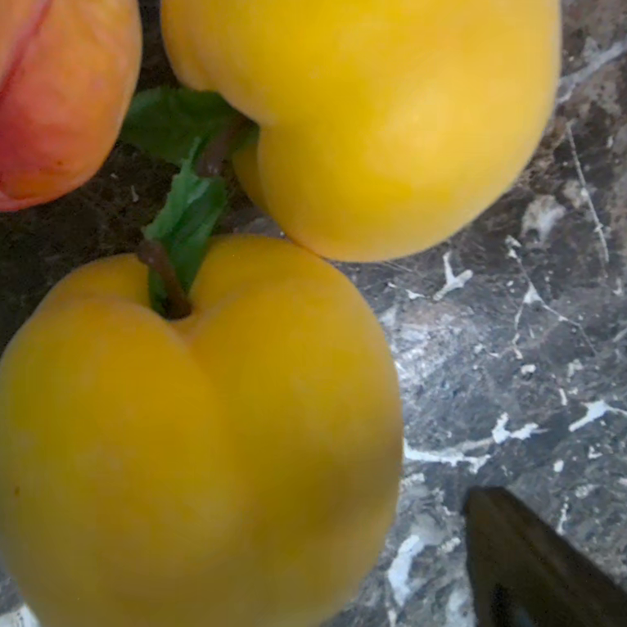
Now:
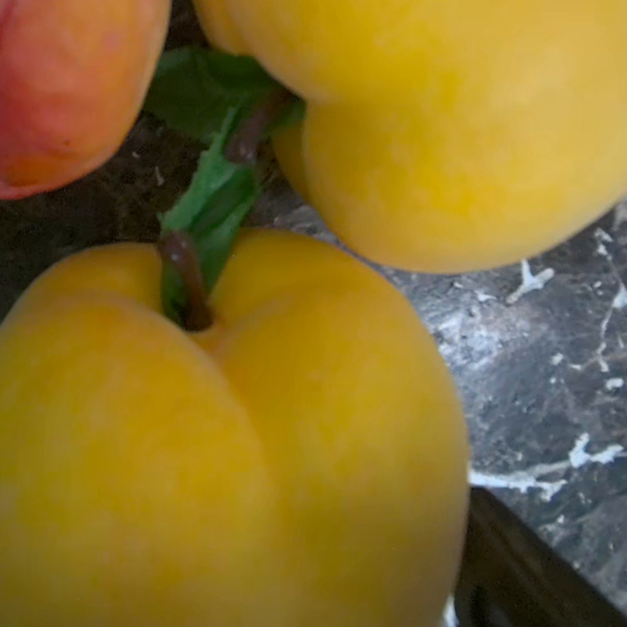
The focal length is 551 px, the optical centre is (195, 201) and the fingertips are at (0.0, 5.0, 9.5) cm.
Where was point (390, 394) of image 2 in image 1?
[337, 366]
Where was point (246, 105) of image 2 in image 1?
[210, 132]
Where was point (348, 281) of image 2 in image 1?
[299, 272]
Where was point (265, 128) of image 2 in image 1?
[227, 149]
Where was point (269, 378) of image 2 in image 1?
[234, 355]
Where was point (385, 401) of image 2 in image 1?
[332, 373]
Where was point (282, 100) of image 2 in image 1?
[240, 127]
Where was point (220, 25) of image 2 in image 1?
[189, 68]
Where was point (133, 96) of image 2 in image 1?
[111, 127]
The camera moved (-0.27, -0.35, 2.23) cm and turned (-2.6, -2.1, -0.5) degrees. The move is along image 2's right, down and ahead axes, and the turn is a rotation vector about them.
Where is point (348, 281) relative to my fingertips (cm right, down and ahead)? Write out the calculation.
In image 1: (299, 272)
Lens distortion: small
With the camera's turn undone = (299, 272) rotated by (2.6, 2.1, 0.5) degrees = (319, 248)
Parallax in y = 248 - 281 = -33 px
Pixels from centre = 248 - 201 = 47 px
Depth = (focal length × move down - pixels from centre × move ahead) / parallax = (551 × (-0.35) - 47 × 2.23) / (-33) = (-192.85 - 104.81) / (-33) = -297.66 / (-33) = 9.0 cm
Right of the camera = (x - centre x) × depth / focal length = (348 - 195) × 9.0 / 551 = 2.5 cm
Down from the camera = (y - centre y) × depth / focal length = (281 - 201) × 9.0 / 551 = 1.3 cm
From the fingertips = (right, down, depth) - fingertips = (2.5, 1.3, 9.0) - (0.0, 5.0, 9.5) = (2.5, -3.7, -0.5) cm
Between the fingers? no
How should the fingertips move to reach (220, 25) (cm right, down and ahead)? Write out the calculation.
In image 1: (189, 68)
Lens distortion: small
With the camera's turn undone = (189, 68) rotated by (2.6, 2.1, 0.5) degrees = (211, 41)
Parallax in y = 41 - 25 = 16 px
Pixels from centre = 41 - 201 = -160 px
Depth = (focal length × move down - pixels from centre × move ahead) / parallax = (551 × (-0.35) - (-160) × 2.23) / 16 = (-192.85 - (-356.8)) / 16 = 163.95 / 16 = 10.2 cm
Right of the camera ≈ 0.5 cm
Down from the camera ≈ -3.1 cm
From the fingertips = (right, down, depth) - fingertips = (0.5, -3.1, 10.2) - (0.0, 5.0, 9.5) = (0.5, -8.1, 0.7) cm
Between the fingers? no
